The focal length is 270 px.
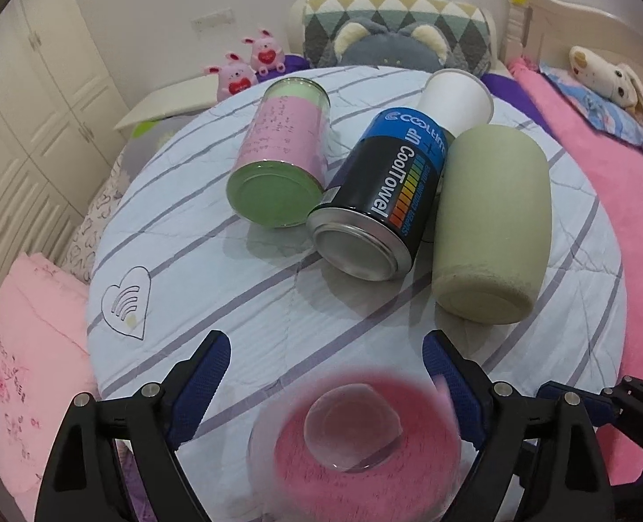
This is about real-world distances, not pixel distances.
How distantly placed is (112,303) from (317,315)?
181 millimetres

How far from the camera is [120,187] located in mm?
954

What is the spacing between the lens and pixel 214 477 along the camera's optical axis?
116 mm

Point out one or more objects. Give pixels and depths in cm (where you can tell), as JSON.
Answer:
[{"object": "pink pillow", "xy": [30, 366]}, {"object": "sage green cup", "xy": [489, 225], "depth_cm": 10.9}, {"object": "patterned cushion", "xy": [397, 21]}, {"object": "white paper cup", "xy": [456, 97], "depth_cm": 17.6}]

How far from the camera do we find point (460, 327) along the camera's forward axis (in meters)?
0.146

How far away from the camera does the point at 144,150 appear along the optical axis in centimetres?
88.1

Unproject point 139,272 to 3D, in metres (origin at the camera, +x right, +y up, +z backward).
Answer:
(-0.156, -0.010, -0.197)

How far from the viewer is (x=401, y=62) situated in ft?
2.049

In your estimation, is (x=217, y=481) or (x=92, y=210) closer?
(x=217, y=481)

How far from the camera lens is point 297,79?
208 mm

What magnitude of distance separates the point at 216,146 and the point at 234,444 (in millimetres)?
284

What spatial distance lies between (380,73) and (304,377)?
39.5 cm

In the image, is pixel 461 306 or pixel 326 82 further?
pixel 326 82

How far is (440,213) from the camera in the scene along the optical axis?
143 millimetres

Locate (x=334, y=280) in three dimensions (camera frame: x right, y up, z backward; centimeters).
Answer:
(0.8, -1.3, -17.5)

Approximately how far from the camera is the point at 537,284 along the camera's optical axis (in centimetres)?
10.0

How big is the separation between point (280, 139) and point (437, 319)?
0.484 ft

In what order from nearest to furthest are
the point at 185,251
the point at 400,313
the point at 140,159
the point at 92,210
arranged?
1. the point at 400,313
2. the point at 185,251
3. the point at 140,159
4. the point at 92,210
